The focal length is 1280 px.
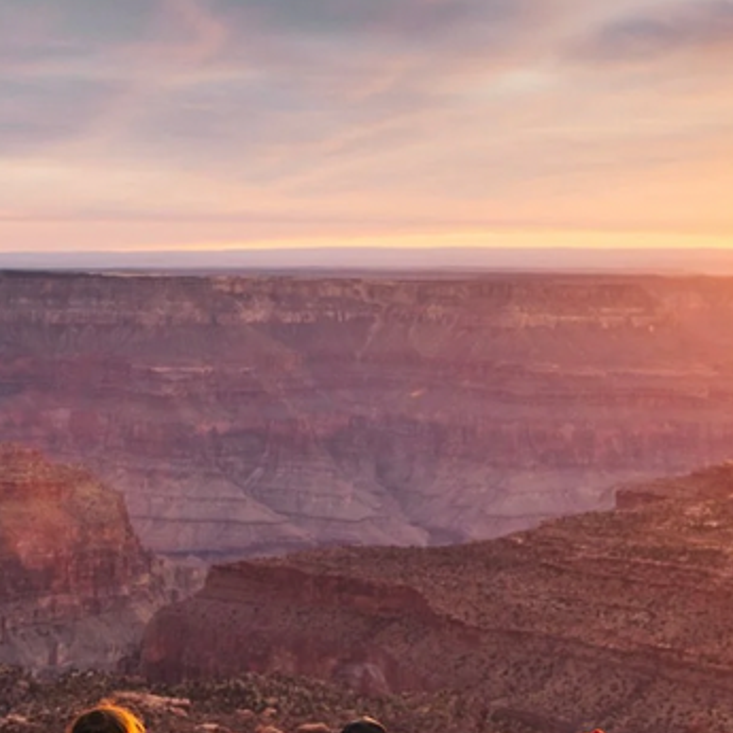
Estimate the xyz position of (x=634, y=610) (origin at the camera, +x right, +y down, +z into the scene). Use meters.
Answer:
(8.99, 8.24, 42.27)

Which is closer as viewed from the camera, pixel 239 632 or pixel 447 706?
pixel 447 706

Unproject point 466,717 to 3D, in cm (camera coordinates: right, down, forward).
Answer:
(269, 934, 3407)

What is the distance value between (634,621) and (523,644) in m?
3.72

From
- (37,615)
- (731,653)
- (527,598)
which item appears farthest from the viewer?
(37,615)

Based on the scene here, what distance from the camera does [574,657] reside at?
133ft

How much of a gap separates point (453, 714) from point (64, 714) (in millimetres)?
9780

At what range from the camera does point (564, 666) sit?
4013 centimetres

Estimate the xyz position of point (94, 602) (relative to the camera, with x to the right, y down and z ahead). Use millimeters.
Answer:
(-15659, 13820, 77721)

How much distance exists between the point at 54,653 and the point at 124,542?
991 cm

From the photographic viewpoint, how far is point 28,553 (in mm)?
75548

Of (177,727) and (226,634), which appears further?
(226,634)

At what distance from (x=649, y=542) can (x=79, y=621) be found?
3903 cm

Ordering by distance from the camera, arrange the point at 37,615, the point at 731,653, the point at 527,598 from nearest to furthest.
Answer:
1. the point at 731,653
2. the point at 527,598
3. the point at 37,615

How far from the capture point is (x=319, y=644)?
156ft

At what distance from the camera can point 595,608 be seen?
43.2 meters

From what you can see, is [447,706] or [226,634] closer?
[447,706]

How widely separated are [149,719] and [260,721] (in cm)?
254

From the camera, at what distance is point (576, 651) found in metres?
40.7

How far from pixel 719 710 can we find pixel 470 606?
12.0m

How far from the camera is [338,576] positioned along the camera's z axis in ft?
162

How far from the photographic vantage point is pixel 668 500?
6040 centimetres

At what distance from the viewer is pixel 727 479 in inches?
2604
